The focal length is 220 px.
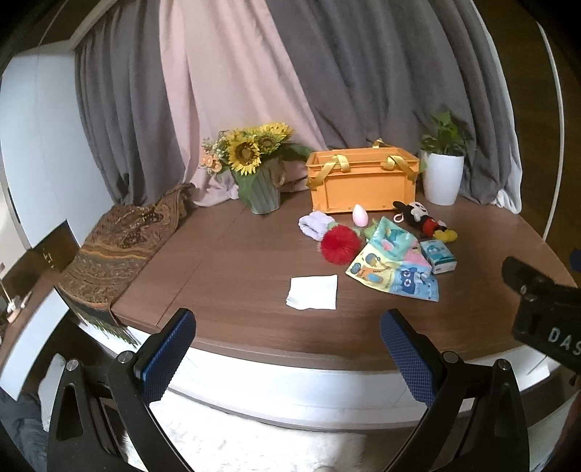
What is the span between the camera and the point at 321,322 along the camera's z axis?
0.31m

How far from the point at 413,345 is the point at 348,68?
71.9 centimetres

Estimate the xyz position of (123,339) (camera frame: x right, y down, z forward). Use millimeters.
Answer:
(-499, 284, 497)

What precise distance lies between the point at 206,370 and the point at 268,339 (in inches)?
9.42

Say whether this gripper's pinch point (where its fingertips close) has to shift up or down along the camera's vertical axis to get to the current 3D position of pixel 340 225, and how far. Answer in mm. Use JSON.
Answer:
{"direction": "up", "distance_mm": 74}

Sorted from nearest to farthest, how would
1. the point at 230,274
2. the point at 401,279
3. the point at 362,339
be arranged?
the point at 362,339 → the point at 401,279 → the point at 230,274

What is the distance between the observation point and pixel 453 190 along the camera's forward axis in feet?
1.61

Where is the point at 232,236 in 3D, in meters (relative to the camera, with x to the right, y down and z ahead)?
(-0.149, -0.024, 0.587)

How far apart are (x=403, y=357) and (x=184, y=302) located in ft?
1.38

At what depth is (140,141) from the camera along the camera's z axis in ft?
2.25

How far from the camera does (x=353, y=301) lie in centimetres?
33.3

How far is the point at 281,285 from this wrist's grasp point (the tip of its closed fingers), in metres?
0.27

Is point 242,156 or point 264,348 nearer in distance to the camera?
point 264,348

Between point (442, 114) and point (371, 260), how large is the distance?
506mm

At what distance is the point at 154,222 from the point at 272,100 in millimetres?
607

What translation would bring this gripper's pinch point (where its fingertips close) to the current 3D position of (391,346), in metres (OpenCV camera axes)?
(0.050, 0.013, -0.040)

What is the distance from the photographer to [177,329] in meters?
0.08

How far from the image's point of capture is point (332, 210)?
1.878ft

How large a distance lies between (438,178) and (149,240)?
35.91 inches

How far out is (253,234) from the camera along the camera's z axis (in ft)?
1.88

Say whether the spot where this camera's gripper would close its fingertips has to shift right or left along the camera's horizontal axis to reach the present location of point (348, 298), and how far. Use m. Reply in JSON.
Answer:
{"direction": "right", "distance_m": 0.096}

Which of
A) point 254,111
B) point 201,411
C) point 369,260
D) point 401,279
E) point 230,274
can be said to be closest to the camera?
point 401,279

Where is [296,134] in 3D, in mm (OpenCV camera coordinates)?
(28, -361, 663)

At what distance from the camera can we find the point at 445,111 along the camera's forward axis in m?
0.45

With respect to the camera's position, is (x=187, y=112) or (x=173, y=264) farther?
(x=187, y=112)

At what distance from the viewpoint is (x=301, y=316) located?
1.084 feet

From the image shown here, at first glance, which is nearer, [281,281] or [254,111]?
[281,281]
